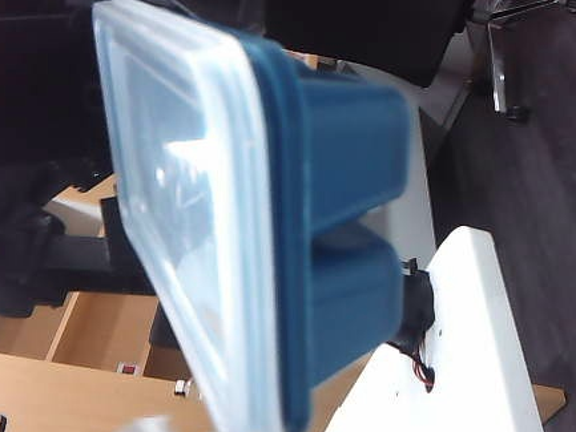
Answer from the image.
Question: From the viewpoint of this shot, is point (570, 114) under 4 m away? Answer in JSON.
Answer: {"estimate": true}

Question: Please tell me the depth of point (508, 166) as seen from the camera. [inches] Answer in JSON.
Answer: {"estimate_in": 82.2}

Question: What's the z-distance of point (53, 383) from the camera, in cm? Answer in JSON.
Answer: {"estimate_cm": 218.3}

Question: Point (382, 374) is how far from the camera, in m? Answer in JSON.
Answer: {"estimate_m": 0.588}

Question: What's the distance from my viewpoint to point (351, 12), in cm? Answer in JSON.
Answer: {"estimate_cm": 186.6}

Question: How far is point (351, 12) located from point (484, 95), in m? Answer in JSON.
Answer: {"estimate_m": 0.850}

